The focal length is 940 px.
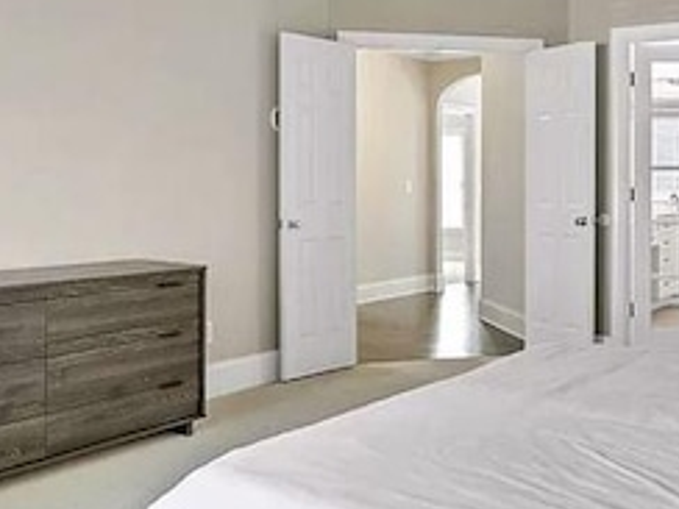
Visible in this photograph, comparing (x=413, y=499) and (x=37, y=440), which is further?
(x=37, y=440)

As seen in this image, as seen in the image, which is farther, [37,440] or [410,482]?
[37,440]

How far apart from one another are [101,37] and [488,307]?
14.4 feet

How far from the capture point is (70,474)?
3784 mm

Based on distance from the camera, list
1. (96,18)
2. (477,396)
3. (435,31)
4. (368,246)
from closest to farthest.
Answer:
(477,396), (96,18), (435,31), (368,246)

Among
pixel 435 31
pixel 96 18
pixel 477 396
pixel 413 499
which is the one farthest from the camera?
pixel 435 31

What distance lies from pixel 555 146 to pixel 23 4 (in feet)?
10.0

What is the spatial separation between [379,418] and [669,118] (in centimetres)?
418

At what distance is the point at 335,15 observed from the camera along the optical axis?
5.75m

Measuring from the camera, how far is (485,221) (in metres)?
8.05

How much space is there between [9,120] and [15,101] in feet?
0.29

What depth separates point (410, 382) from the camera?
5.39 metres

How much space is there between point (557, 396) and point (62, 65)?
291cm

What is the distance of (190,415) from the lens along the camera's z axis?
4.37 meters

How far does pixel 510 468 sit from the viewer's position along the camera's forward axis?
1816 millimetres

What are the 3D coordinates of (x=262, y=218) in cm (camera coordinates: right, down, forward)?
(-41, -21, 545)

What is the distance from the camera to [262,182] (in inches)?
214

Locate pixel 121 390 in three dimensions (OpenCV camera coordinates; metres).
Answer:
(-0.88, 0.56, 4.06)

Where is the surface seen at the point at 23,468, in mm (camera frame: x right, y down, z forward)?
(-1148, 788, 3701)

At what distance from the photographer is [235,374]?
5256 millimetres

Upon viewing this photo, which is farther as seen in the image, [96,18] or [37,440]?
[96,18]

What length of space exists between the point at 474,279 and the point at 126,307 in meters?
7.11

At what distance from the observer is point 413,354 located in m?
6.32
